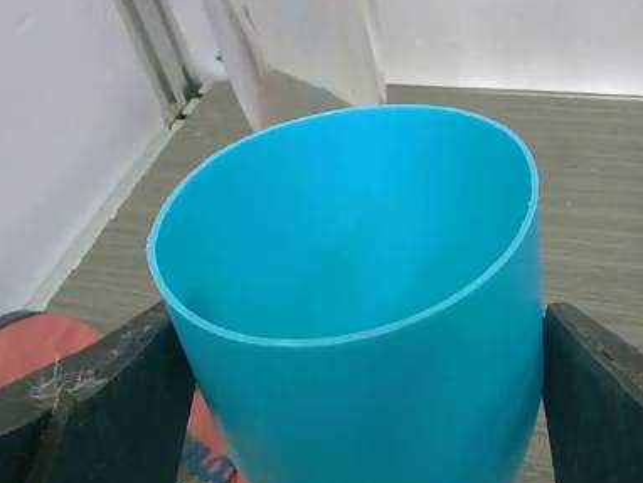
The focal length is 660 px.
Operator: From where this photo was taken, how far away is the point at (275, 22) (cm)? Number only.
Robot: 19
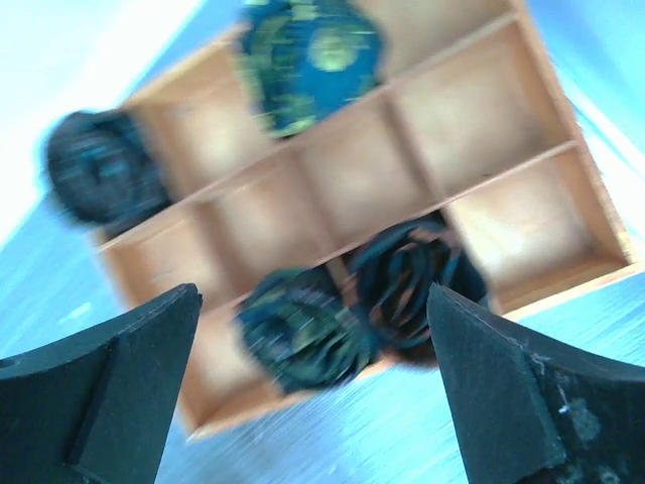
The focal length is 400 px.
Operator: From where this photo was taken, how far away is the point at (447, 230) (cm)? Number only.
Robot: 24
